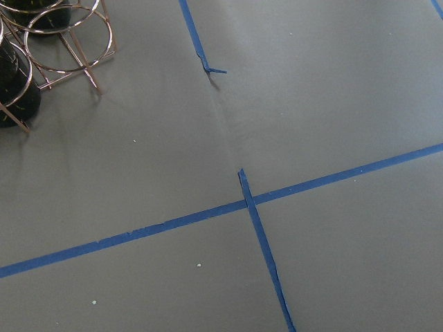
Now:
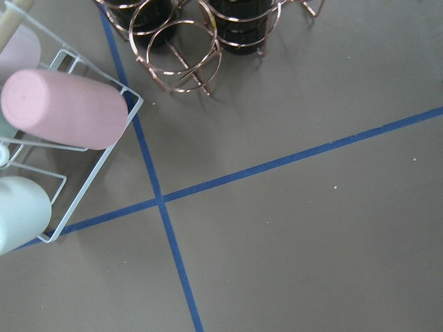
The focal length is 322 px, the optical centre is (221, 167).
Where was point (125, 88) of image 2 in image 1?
out of view
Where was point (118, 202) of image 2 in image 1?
out of view
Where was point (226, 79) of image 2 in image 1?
out of view
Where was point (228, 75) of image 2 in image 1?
out of view
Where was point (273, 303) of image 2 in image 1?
out of view
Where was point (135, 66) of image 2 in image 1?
out of view
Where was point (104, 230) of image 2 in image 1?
out of view
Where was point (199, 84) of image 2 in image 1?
out of view
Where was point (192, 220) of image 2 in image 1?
out of view
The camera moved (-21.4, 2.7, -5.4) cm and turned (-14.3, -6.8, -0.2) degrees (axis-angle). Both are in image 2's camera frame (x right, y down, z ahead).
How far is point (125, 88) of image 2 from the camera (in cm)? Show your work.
Match in image 1: out of view, so can't triangulate
Depth by eye ≈ 39.8 cm
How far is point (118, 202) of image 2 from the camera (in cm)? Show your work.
Match in image 1: out of view, so can't triangulate
Depth by eye ≈ 39.5 cm
